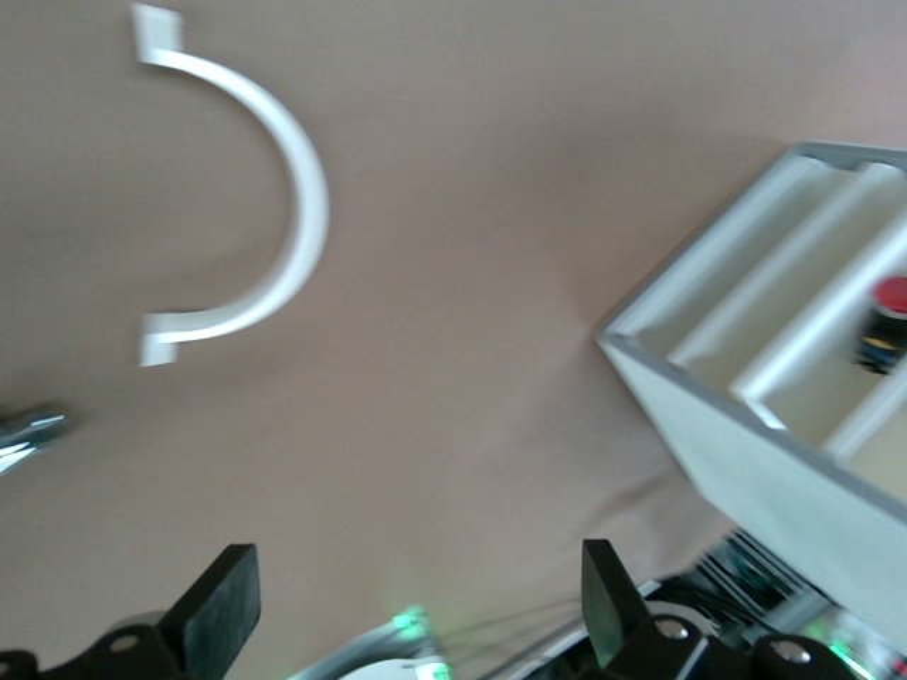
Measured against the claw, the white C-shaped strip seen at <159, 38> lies left.
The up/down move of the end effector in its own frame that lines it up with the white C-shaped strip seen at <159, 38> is 0.21 meters up.
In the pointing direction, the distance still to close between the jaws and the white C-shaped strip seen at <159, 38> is 0.13 meters.
